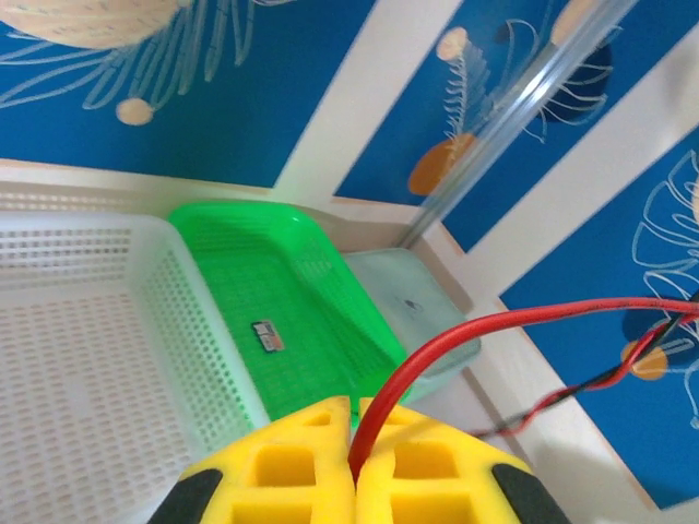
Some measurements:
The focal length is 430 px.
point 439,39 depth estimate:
60.8 cm
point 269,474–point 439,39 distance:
65.7 cm
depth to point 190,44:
45.7 cm
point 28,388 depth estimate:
43.4 cm
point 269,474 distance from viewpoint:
7.1 cm
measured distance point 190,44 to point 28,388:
39.6 cm
